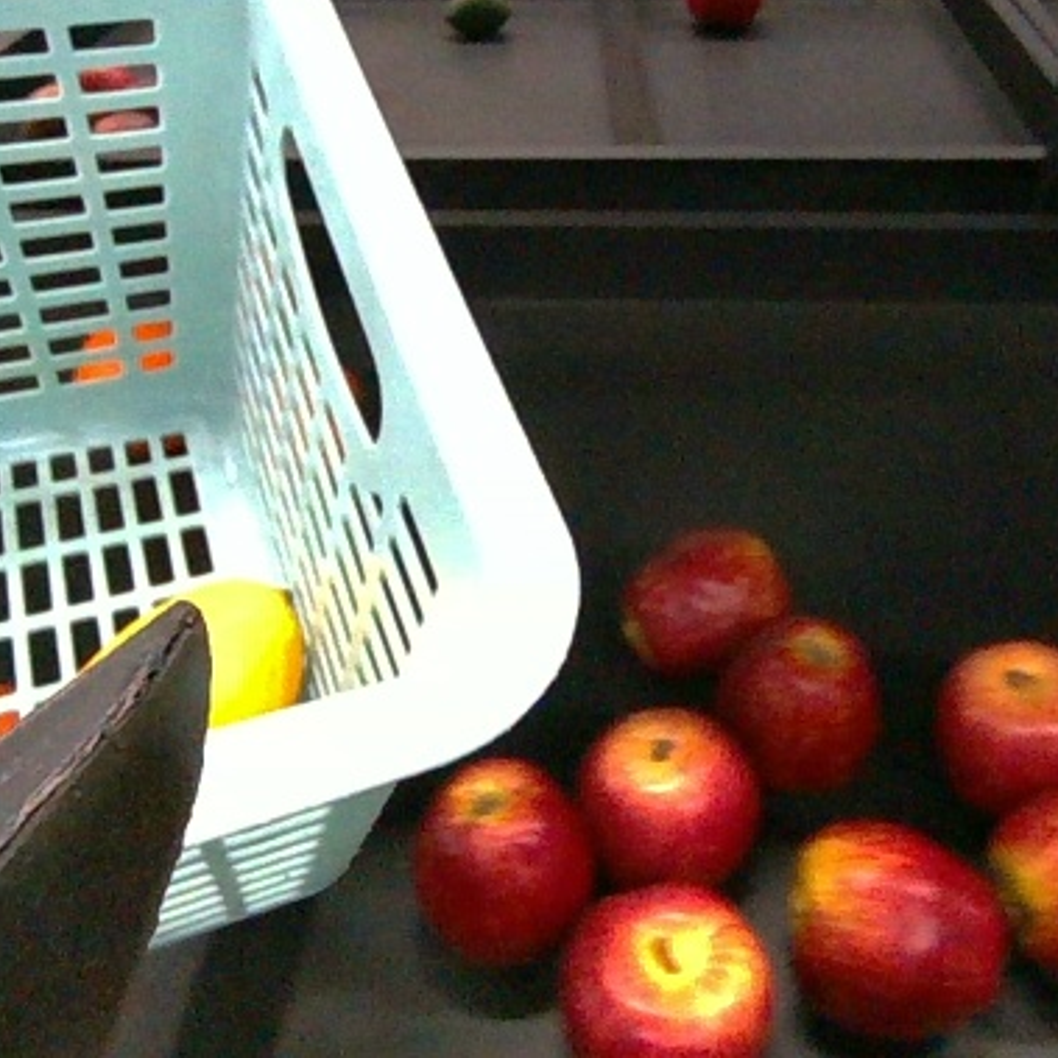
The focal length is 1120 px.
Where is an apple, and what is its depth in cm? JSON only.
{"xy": [668, 967], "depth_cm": 37.6}
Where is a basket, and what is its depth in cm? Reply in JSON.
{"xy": [18, 386], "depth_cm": 41.2}
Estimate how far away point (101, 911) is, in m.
0.081
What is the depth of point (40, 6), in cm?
32.6
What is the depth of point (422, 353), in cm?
23.6
